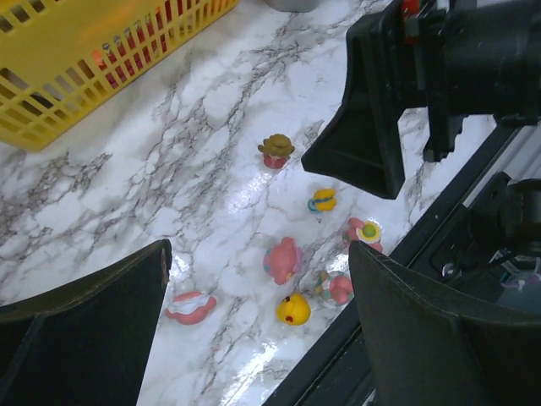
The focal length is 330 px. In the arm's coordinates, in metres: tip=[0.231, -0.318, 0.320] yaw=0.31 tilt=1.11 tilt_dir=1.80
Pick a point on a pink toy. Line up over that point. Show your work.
Pink toy: at (282, 261)
Spot straight below the gripper: (233, 272)
Gap right in the image ≈ 0.058 m
Gap up in the image ≈ 0.011 m
Image right, in the arm's axes = (cos(yaw), sin(yaw)) = (cos(0.31), sin(0.31)) = (0.952, 0.305)
Image up, in the arm's axes = (-sin(yaw), cos(yaw)) = (-0.305, 0.952)
Move = gap right * image right + gap up * image up = 0.058 * (0.952, 0.305) + 0.011 * (-0.305, 0.952) = (0.052, 0.028) m
New position = tip + move = (0.231, -0.318) + (0.052, 0.028) = (0.283, -0.290) m
Length of the move = sqrt(0.052^2 + 0.028^2) = 0.059 m
Lined up to begin with (within 0.02 m)? 0.059 >= 0.02, so no
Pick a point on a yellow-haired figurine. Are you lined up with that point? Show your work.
Yellow-haired figurine: at (324, 202)
Spot straight below the gripper: (233, 272)
Gap right in the image ≈ 0.114 m
Gap up in the image ≈ 0.087 m
Image right, in the arm's axes = (cos(yaw), sin(yaw)) = (cos(0.31), sin(0.31)) = (0.952, 0.305)
Image up, in the arm's axes = (-sin(yaw), cos(yaw)) = (-0.305, 0.952)
Move = gap right * image right + gap up * image up = 0.114 * (0.952, 0.305) + 0.087 * (-0.305, 0.952) = (0.082, 0.118) m
New position = tip + move = (0.231, -0.318) + (0.082, 0.118) = (0.313, -0.200) m
Length of the move = sqrt(0.082^2 + 0.118^2) = 0.144 m
Lined up (within 0.02 m)? 0.144 >= 0.02, so no
